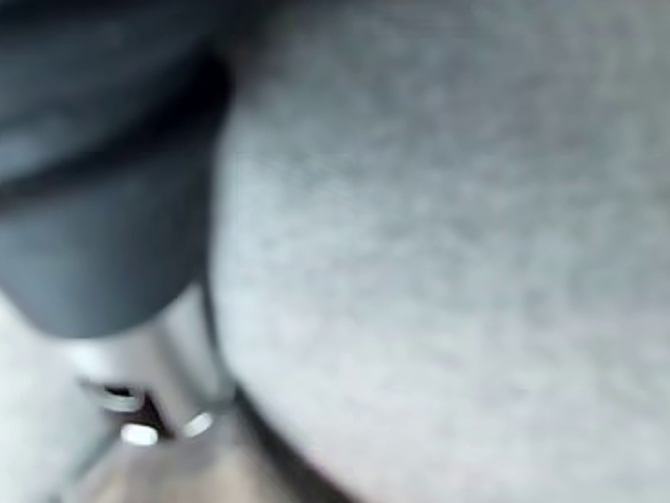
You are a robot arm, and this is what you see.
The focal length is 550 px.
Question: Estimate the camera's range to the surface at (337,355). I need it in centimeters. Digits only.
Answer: 7.0

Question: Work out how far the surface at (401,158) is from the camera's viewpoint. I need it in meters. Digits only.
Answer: 0.069

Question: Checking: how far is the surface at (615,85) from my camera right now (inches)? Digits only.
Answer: 2.7

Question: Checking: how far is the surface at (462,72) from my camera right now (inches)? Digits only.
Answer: 2.7

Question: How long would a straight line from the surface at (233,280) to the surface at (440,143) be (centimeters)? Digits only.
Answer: 3.0

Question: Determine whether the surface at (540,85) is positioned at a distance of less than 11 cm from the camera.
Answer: yes

